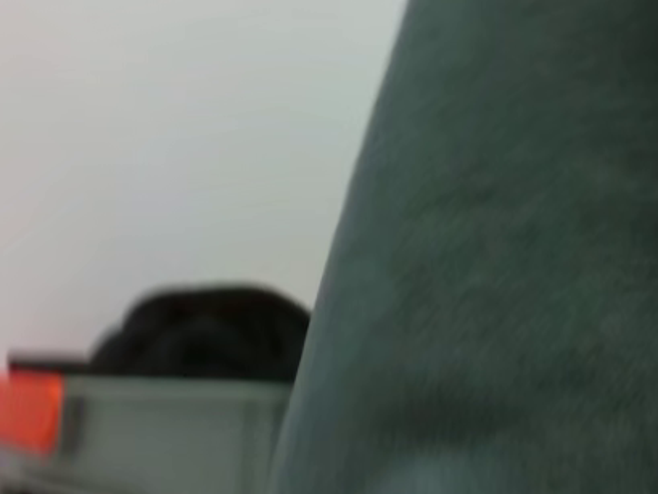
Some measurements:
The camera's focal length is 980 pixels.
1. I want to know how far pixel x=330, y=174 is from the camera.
0.509m.
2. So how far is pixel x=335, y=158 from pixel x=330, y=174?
0.009m.
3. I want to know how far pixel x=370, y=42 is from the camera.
0.536m.
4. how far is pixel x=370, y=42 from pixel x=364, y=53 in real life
0.009m.
